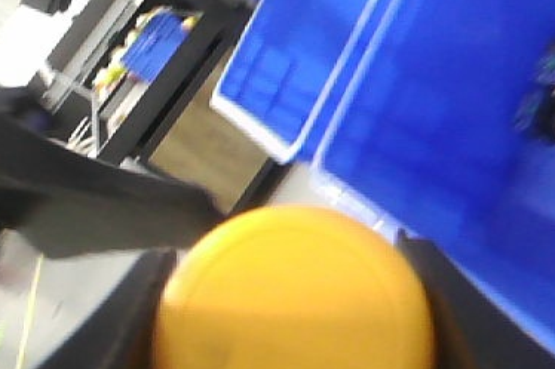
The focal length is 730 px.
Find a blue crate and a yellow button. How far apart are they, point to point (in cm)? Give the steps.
Blue crate: pixel (285, 79), depth ≈ 100.5 cm
Yellow button: pixel (296, 346), depth ≈ 9.6 cm
Gap in the image plane ≈ 6.1 cm
Depth gap = 100.5 - 9.6 = 90.9 cm
Straight-line distance = sqrt(gap in the image plane^2 + depth gap^2) = sqrt(6.1^2 + 90.9^2) = 91.1 cm
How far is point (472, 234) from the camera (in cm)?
59.6
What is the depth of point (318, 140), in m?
0.625
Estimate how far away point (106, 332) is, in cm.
8.7
